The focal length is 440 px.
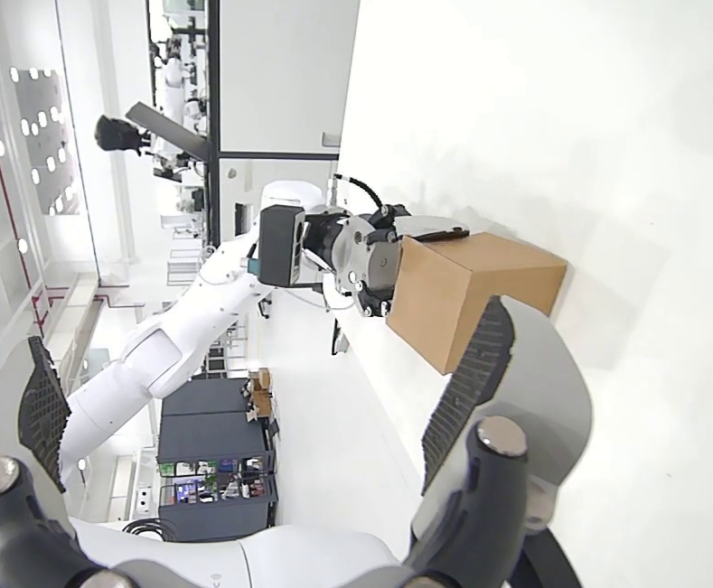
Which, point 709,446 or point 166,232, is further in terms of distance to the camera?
point 166,232

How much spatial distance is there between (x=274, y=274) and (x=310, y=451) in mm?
3830

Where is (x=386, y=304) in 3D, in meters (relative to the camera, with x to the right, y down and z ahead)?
(0.023, 0.012, 0.428)

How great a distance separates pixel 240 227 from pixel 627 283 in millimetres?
907

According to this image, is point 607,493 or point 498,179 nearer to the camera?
point 607,493

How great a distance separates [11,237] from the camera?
6.332m

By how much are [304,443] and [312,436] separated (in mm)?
287

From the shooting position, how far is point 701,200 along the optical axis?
24.7 cm

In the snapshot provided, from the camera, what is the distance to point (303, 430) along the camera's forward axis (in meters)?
4.142

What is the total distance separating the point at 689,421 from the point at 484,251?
6.22 inches

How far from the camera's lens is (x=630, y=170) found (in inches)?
11.26

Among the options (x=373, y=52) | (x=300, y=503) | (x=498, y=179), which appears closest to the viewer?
(x=498, y=179)

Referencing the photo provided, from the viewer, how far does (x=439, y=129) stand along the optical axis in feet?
1.587

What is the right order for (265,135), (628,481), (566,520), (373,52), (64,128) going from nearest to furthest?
(628,481) < (566,520) < (373,52) < (265,135) < (64,128)

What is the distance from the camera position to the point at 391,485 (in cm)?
233.1

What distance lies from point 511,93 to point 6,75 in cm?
873.3

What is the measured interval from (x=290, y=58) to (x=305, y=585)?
0.949 meters

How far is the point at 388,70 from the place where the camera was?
0.588 m

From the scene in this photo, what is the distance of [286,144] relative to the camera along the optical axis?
0.995 meters

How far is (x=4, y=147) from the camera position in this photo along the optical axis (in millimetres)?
6186

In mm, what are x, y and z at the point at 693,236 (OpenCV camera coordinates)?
(174, -30, 252)

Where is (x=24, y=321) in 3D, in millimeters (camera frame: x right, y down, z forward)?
(-5514, 442, 6294)

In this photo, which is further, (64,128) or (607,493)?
(64,128)
